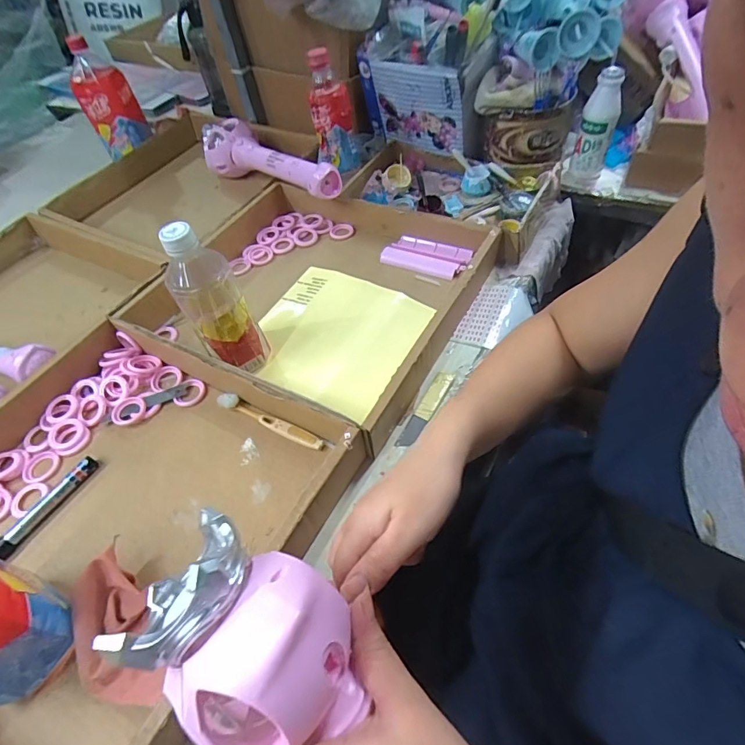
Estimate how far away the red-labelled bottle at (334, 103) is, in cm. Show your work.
Edge pixels: (319, 47), (342, 175)
True size parallel to the image plane ≈ 20.2 cm
Apparent size = √((342 − 319)² + (175 − 47)²) = 130 px
Focal length ≈ 450 px
Depth = focal length × true size / apparent size = 450 × 20.2 / 130 = 69.9 cm
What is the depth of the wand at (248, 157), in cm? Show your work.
Edge pixels: (202, 130), (338, 196)
True size parallel to the image plane ≈ 25.5 cm
Apparent size = √((338 − 202)² + (196 − 130)²) = 151 px
Depth = focal length × true size / apparent size = 450 × 25.5 / 151 = 76.0 cm
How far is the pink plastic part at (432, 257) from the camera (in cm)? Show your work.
Edge pixels: (384, 248), (467, 266)
True size parallel to the image plane ≈ 12.1 cm
Apparent size = √((467 − 384)² + (266 − 248)²) = 85 px
Depth = focal length × true size / apparent size = 450 × 12.1 / 85 = 64.1 cm
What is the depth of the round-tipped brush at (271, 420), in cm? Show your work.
Edge pixels: (219, 396), (325, 448)
True size parallel to the image plane ≈ 12.7 cm
Apparent size = √((325 − 219)² + (448 − 396)²) = 118 px
Depth = focal length × true size / apparent size = 450 × 12.7 / 118 = 48.4 cm
